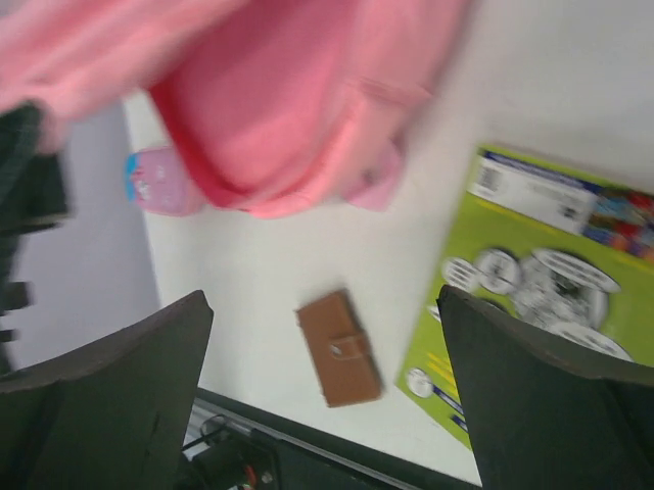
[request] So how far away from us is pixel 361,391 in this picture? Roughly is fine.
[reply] About 0.36 m.
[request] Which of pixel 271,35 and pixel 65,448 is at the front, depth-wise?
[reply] Pixel 65,448.
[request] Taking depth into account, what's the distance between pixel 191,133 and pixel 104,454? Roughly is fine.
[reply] About 0.31 m.
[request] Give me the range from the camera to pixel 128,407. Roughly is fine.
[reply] About 0.09 m.
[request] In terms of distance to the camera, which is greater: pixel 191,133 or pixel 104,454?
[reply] Pixel 191,133.
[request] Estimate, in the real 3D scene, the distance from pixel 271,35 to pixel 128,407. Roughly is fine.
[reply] About 0.28 m.
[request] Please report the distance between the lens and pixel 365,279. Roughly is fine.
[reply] About 0.36 m.
